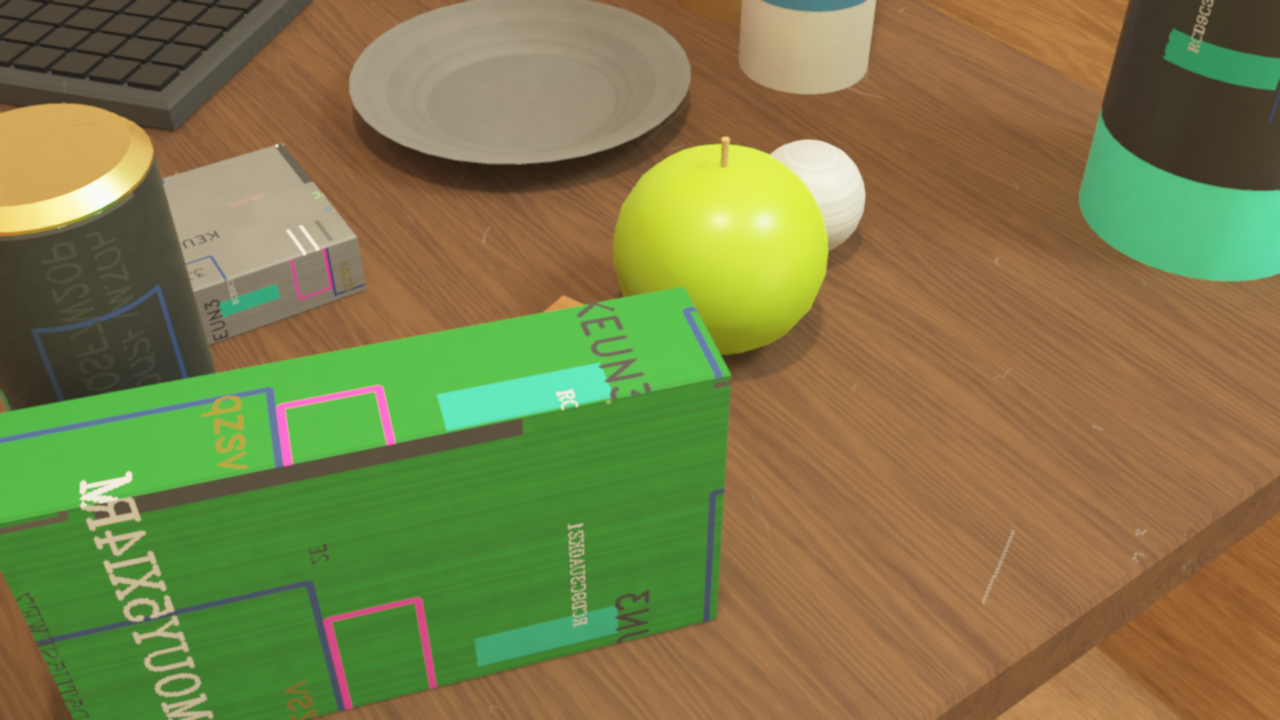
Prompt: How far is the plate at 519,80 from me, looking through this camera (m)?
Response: 0.60 m

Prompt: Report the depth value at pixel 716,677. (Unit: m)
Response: 0.36 m

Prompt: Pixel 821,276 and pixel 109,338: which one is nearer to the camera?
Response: Pixel 109,338

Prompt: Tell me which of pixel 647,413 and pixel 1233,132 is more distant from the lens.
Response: Pixel 1233,132

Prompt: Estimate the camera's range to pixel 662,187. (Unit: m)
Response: 0.43 m

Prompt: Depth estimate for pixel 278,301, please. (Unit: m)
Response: 0.47 m

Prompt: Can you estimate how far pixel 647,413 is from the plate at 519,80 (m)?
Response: 0.32 m

